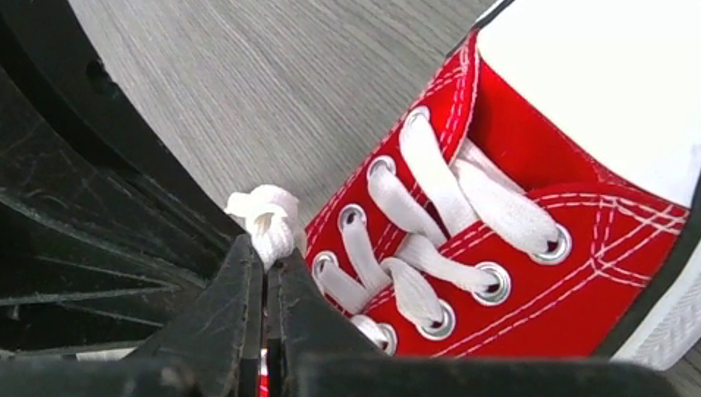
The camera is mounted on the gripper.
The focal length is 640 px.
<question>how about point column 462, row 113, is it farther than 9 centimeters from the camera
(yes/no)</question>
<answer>Yes</answer>
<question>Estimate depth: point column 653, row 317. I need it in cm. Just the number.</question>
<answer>14.3</answer>
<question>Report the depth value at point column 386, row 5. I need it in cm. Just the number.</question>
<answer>24.3</answer>
